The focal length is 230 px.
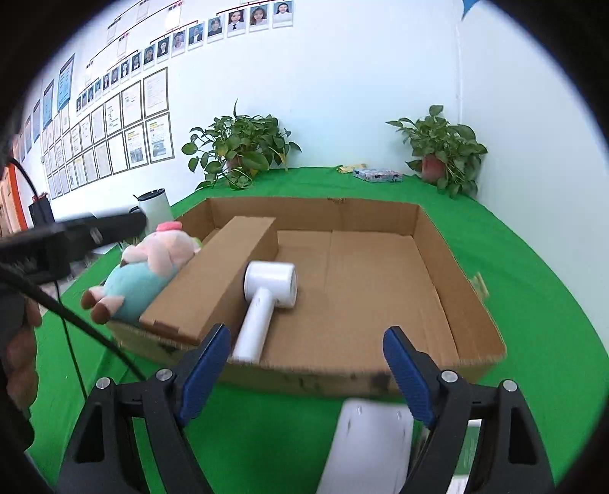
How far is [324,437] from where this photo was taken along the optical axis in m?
0.163

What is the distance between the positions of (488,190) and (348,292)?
81.4cm

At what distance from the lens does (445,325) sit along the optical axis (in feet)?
0.827

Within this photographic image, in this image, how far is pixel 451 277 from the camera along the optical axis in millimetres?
266

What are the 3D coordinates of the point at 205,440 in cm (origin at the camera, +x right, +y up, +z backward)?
(-9.3, -16.2, -15.3)

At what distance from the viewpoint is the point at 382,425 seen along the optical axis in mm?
149

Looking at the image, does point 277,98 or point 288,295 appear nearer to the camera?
point 288,295

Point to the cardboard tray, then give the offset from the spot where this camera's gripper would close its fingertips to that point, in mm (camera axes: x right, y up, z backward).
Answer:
[462, 289], offset (183, 6, -105)

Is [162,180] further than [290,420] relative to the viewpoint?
Yes

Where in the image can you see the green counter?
(540,304)

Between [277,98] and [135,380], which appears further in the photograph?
[277,98]

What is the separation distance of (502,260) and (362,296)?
0.375 meters

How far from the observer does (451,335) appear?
0.780 ft

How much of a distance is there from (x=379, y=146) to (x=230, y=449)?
120.7 centimetres

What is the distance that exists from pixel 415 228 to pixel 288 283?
0.304 m

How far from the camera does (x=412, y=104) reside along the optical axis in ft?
2.787

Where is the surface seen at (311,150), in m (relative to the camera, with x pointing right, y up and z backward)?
(0.017, 0.565, -1.070)

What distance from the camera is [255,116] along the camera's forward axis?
0.995 m

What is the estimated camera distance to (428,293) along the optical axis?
305mm
